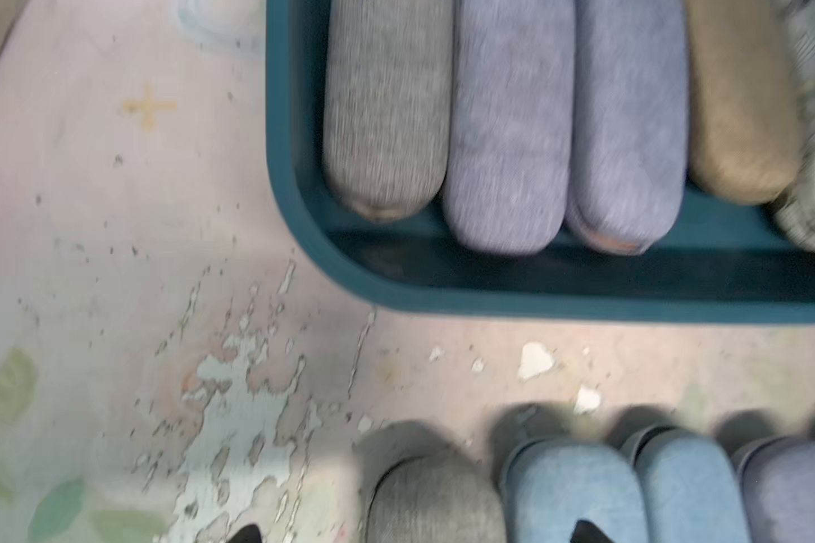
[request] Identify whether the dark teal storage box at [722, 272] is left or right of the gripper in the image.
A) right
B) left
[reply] A)
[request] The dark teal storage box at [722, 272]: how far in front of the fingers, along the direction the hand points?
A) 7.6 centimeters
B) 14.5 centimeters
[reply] B)
